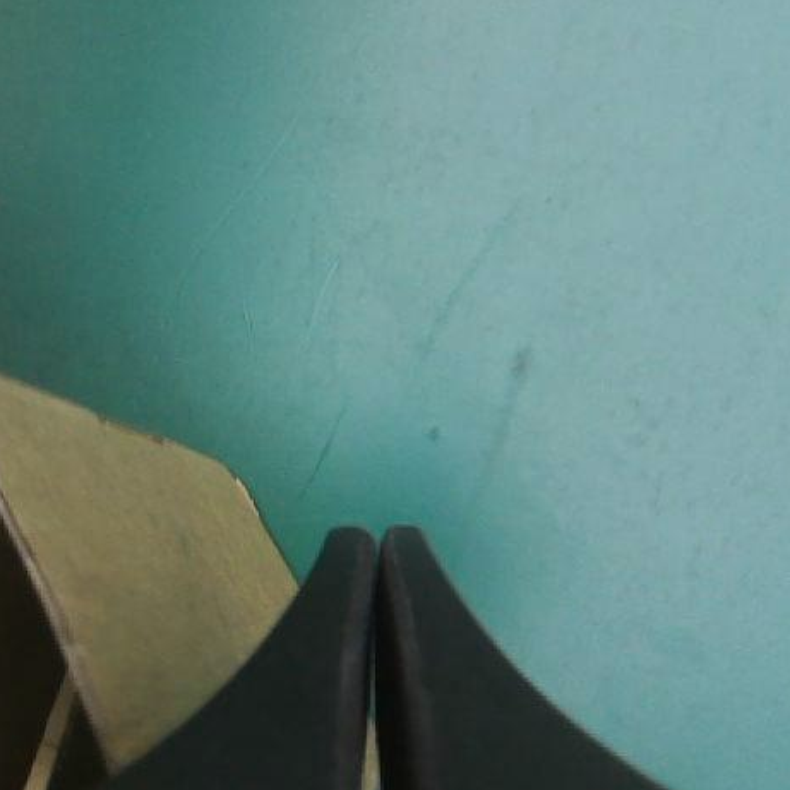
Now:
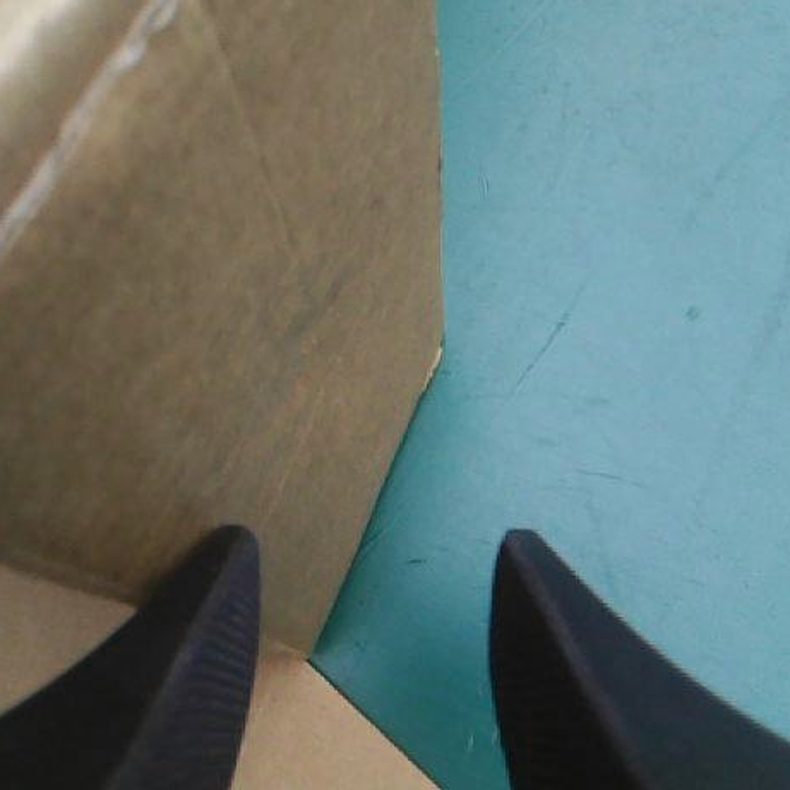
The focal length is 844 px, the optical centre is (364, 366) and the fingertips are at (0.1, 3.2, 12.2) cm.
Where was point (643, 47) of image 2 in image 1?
[379, 175]
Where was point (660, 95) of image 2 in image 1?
[396, 223]
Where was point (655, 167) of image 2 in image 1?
[397, 295]
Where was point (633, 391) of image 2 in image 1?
[391, 507]
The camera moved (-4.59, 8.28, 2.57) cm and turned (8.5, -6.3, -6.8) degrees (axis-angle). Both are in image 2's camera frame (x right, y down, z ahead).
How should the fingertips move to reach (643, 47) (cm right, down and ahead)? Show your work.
Match in image 1: (379, 175)
Lens distortion: small
With the camera's turn undone = (379, 175) rotated by (-8.5, 6.3, 6.8) degrees = (486, 310)
Shift in y = 310 - 47 = 263 px
Pixels from centre = 310 - 366 = -56 px
Depth = (focal length × move down - pixels from centre × move ahead) / shift = (844 × 8.28 - (-56) × 2.57) / 263 = (6988.32 - (-143.92)) / 263 = 7132.24 / 263 = 27.1 cm
Right of the camera ≈ 8.8 cm
Down from the camera ≈ -10.1 cm
Offset = (right, down, depth) - fingertips = (8.8, -10.1, 27.1) - (0.1, 3.2, 12.2) = (8.7, -13.3, 14.9) cm
If I closed now, would that point be between the fingertips? no
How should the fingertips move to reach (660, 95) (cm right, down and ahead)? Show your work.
Match in image 1: (396, 223)
Lens distortion: small
With the camera's turn undone = (396, 223) rotated by (-8.5, 6.3, 6.8) degrees = (498, 359)
Shift in y = 359 - 95 = 264 px
Pixels from centre = 359 - 366 = -7 px
Depth = (focal length × move down - pixels from centre × move ahead) / shift = (844 × 8.28 - (-7) × 2.57) / 264 = (6988.32 - (-17.99)) / 264 = 7006.31 / 264 = 26.5 cm
Right of the camera = (x - centre x) × depth / focal length = (660 - 364) × 26.5 / 844 = 9.3 cm
Down from the camera = (y - centre y) × depth / focal length = (95 - 366) × 26.5 / 844 = -8.5 cm
Offset = (right, down, depth) - fingertips = (9.3, -8.5, 26.5) - (0.1, 3.2, 12.2) = (9.2, -11.7, 14.3) cm
If I closed now, would that point be between the fingertips? no
